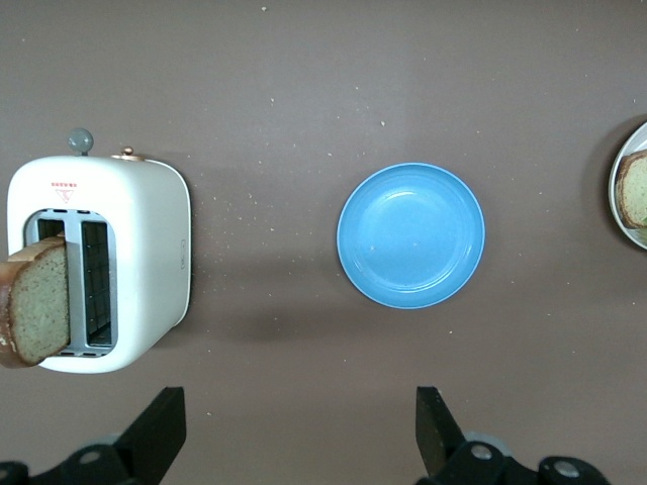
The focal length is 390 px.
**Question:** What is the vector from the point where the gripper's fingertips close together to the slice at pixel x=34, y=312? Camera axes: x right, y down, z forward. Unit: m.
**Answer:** [-0.249, -0.004, 0.180]

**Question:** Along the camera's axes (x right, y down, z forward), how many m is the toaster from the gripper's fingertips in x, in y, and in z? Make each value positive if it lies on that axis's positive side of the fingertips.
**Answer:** [-0.189, -0.100, 0.210]

